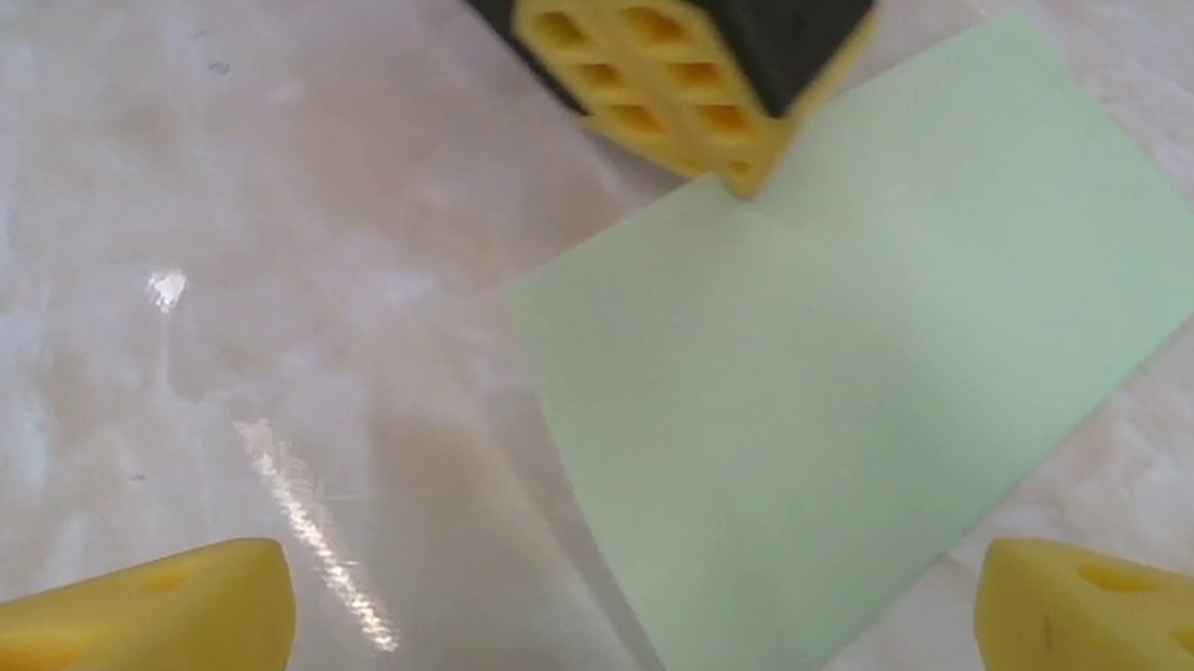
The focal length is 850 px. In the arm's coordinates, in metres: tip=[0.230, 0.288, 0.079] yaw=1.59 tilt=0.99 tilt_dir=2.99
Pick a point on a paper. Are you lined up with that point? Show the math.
Paper: at (800, 380)
Spot straight below the gripper: (537, 642)
Error right in the image ≈ 0.057 m
Error up in the image ≈ 0.055 m
Image right, in the arm's axes = (cos(yaw), sin(yaw)) = (cos(1.59), sin(1.59)) = (-0.019, 1.000)
Image up, in the arm's axes = (-sin(yaw), cos(yaw)) = (-1.000, -0.019)
Move = error right × image right + error up × image up = 0.057 × (-0.019, 1.000) + 0.055 × (-1.000, -0.019) = (-0.056, 0.056) m
Goal = tip + move = (0.230, 0.288) + (-0.056, 0.056) = (0.174, 0.344) m
Length of the move = √((-0.056)² + 0.056²) = 0.079 m
Lined up (within 0.02 m)? 0.079 ≥ 0.02, so no
